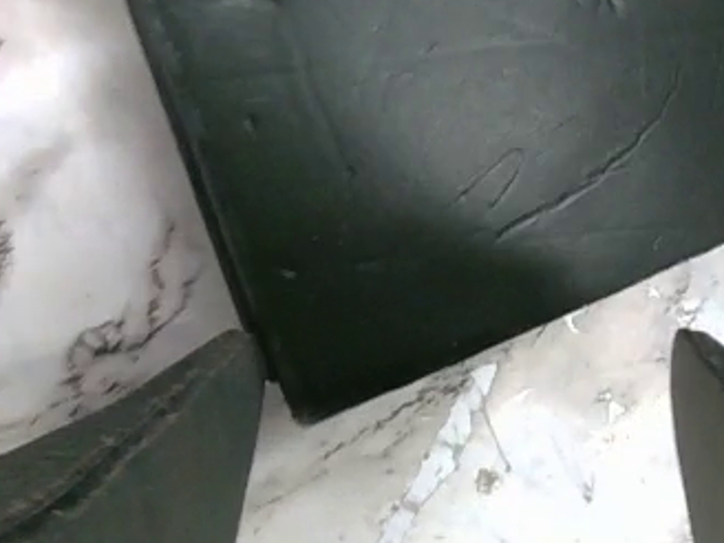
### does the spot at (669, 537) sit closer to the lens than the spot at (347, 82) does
No.

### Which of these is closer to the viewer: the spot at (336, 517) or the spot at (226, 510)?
The spot at (226, 510).

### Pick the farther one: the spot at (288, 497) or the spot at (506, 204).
The spot at (288, 497).

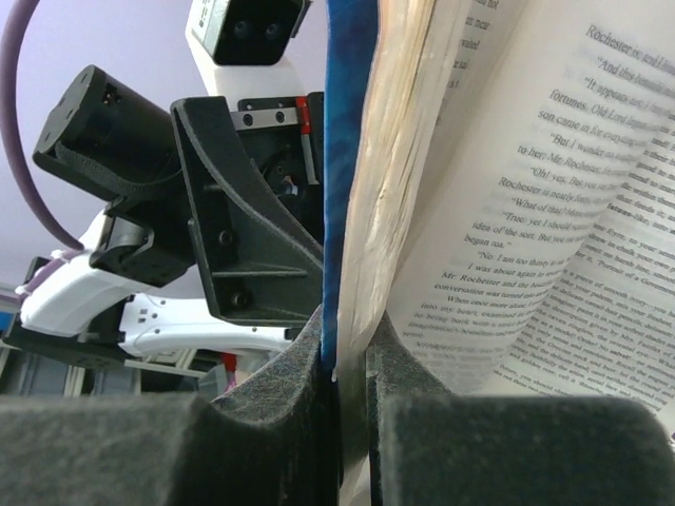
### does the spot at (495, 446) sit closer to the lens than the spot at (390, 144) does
Yes.

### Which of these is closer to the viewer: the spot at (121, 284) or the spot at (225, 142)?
The spot at (225, 142).

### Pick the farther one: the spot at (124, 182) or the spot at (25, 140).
The spot at (25, 140).

